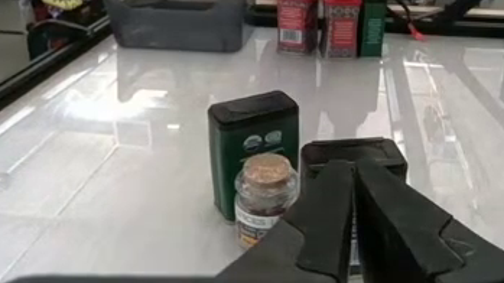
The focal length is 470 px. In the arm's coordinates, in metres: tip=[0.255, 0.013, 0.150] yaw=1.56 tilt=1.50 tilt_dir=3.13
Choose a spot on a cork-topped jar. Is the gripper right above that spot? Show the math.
Cork-topped jar: at (269, 179)
Where the gripper would land: below the picture
Gap right in the picture ~ -0.032 m
Gap up in the picture ~ 0.143 m
Picture right, in the arm's axes = (cos(yaw), sin(yaw)) = (cos(1.56), sin(1.56)) = (0.011, 1.000)
Picture up, in the arm's axes = (-sin(yaw), cos(yaw)) = (-1.000, 0.011)
Move = gap right * picture right + gap up * picture up = -0.032 * (0.011, 1.000) + 0.143 * (-1.000, 0.011) = (-0.143, -0.030) m
New position = tip + move = (0.255, 0.013) + (-0.143, -0.030) = (0.112, -0.017) m
Length of the move = sqrt((-0.143)**2 + (-0.030)**2) = 0.146 m
Lined up (within 0.02 m)? 0.146 >= 0.02, so no
